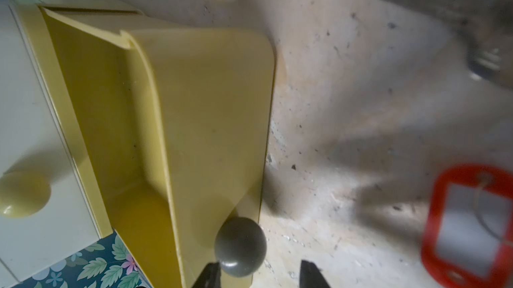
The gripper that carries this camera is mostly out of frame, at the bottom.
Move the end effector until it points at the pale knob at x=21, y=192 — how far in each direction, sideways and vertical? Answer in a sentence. To center the pale knob at x=21, y=192 on the tool axis, the gripper moves 5.9 inches left and 0.0 inches up.
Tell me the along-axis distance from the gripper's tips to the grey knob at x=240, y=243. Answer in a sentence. Ignoring sideways offset, the grey knob at x=240, y=243 is ahead of the fingertips along the gripper's pointing direction by 0.7 inches.
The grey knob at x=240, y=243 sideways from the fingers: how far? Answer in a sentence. I need to move sideways to line up with the grey knob at x=240, y=243, and the move is 0.3 inches left.
